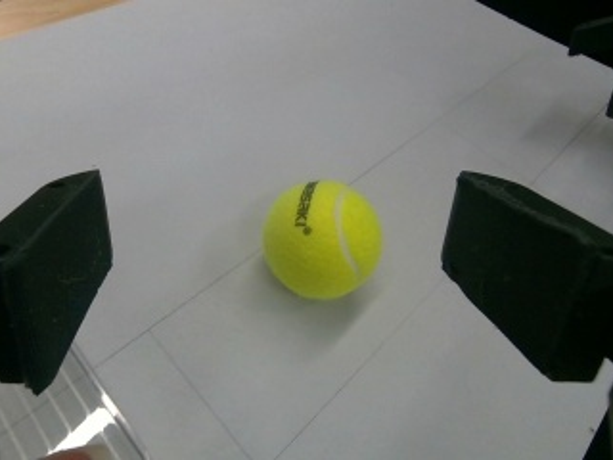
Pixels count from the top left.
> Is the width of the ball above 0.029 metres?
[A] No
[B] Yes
B
